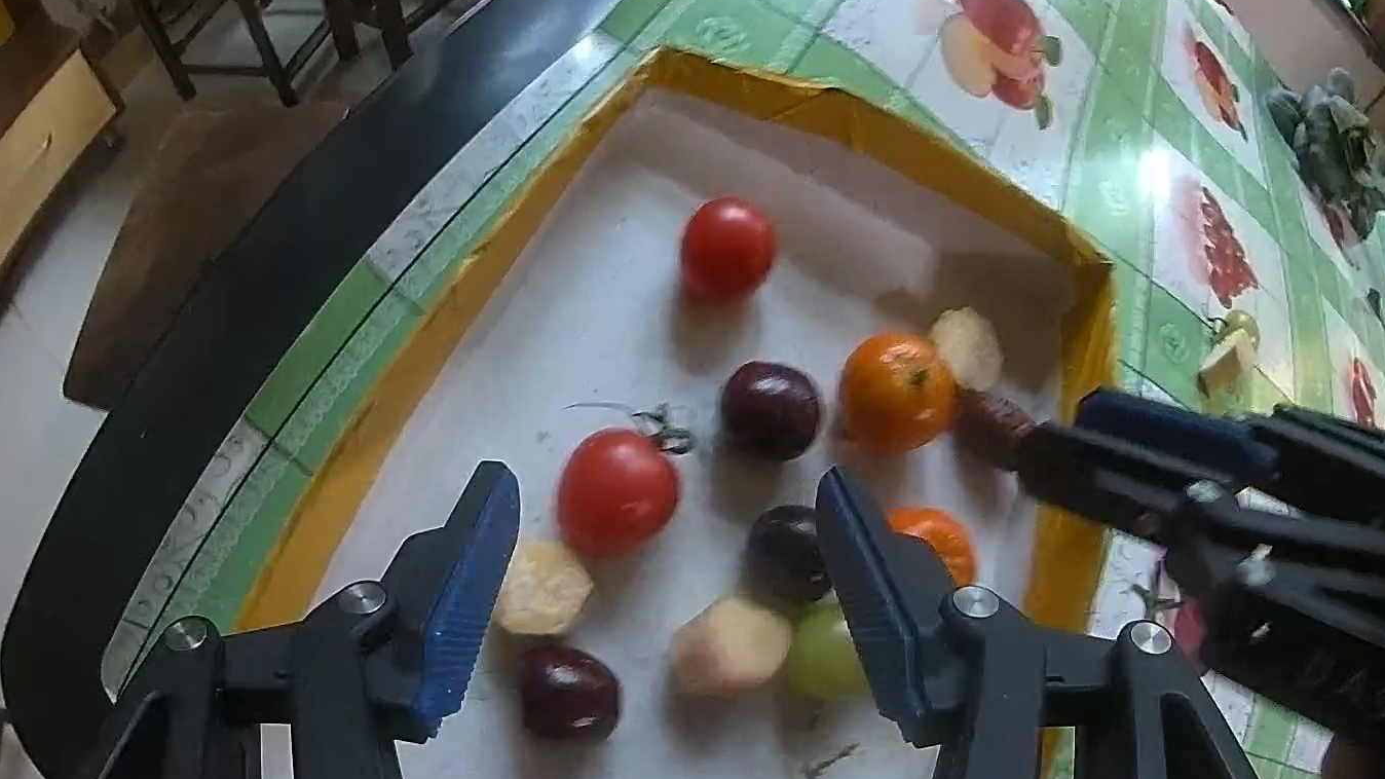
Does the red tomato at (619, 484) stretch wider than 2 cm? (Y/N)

Y

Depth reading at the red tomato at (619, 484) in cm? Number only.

15.0

